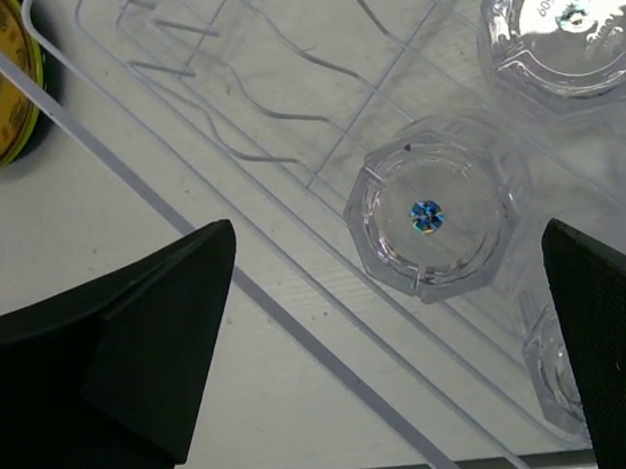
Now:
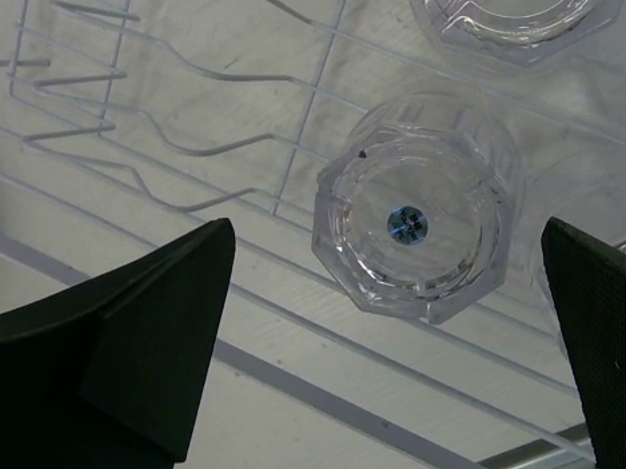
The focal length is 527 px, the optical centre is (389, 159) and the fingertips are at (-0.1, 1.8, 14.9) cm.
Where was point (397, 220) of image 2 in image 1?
[419, 210]
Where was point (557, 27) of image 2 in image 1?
[590, 90]
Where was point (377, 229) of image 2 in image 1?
[400, 212]
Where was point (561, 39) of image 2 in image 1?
[592, 100]
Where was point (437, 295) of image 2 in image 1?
[433, 281]
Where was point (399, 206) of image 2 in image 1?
[424, 198]
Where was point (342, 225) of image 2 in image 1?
[373, 201]
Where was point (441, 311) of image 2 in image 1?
[433, 294]
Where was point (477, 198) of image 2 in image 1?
[488, 209]
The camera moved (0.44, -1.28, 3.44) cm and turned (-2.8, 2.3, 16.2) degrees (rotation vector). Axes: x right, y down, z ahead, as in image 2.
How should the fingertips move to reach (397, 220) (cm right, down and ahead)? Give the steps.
Same point in image 1: (419, 210)
Lens distortion: small
Without the rotation = (419, 210) rotated by (2.8, -2.3, -16.2) degrees = (407, 177)
Disparity in y = 177 - 220 = -43 px
Pixels from centre = 177 - 159 = 18 px
Depth = (focal length * move down - pixels from centre * move ahead) / disparity = (527 * (-1.28) - 18 * 3.44) / (-43) = (-674.56 - 61.92) / (-43) = -736.48 / (-43) = 17.1 cm
Right of the camera = (x - centre x) * depth / focal length = (397 - 389) * 17.1 / 527 = 0.3 cm
Down from the camera = (y - centre y) * depth / focal length = (220 - 159) * 17.1 / 527 = 2.0 cm
Offset = (right, down, depth) - fingertips = (0.3, 2.0, 17.1) - (-0.1, 1.8, 14.9) = (0.4, 0.2, 2.2) cm
Between the fingers? maybe
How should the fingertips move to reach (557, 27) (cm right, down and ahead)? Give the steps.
Same point in image 1: (590, 90)
Lens distortion: small
Without the rotation = (590, 90) rotated by (2.8, -2.3, -16.2) degrees = (538, 15)
Disparity in x = 538 - 557 = -19 px
Pixels from centre = 538 - 389 = 149 px
Depth = (focal length * move right - pixels from centre * move ahead) / disparity = (527 * 0.44 - 149 * 3.44) / (-19) = (231.88 - 512.56) / (-19) = -280.68 / (-19) = 14.8 cm
Right of the camera = (x - centre x) * depth / focal length = (557 - 389) * 14.8 / 527 = 4.7 cm
Down from the camera = (y - centre y) * depth / focal length = (27 - 159) * 14.8 / 527 = -3.7 cm
Offset = (right, down, depth) - fingertips = (4.7, -3.7, 14.8) - (-0.1, 1.8, 14.9) = (4.8, -5.5, -0.1) cm
Between the fingers? no
